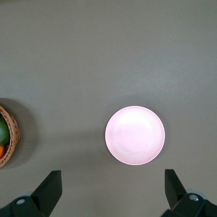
viewer distance to the pink plate at (135, 135)	0.597 meters
the pink plate at (135, 135) L-R distance from jaws	Right 0.052 meters
